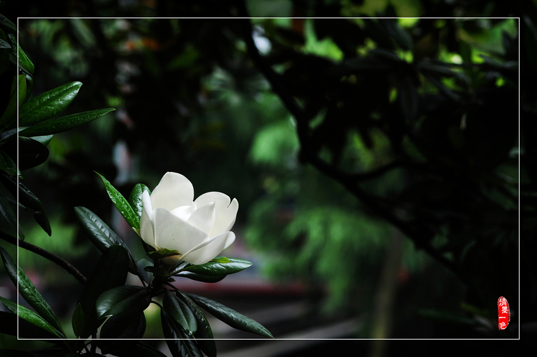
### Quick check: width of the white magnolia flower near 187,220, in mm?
Probably around 150mm.

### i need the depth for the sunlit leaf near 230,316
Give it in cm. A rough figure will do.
I'd estimate 80cm.

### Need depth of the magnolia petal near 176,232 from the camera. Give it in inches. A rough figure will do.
Close to 29in.

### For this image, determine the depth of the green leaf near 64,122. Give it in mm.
That's 797mm.

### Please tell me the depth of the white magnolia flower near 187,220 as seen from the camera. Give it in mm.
I'd estimate 762mm.

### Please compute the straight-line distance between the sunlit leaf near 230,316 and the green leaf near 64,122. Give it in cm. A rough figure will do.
Around 41cm, point to point.

